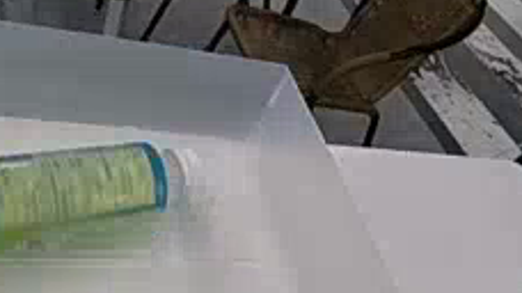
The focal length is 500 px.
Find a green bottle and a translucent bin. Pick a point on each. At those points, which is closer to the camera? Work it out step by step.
Green bottle: pixel (42, 200), depth ≈ 27.4 cm
Translucent bin: pixel (319, 257), depth ≈ 33.4 cm
Depths: 27.4 < 33.4
Answer: green bottle
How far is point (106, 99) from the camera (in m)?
0.39
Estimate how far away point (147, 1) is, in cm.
216.3
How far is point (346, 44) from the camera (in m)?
1.47
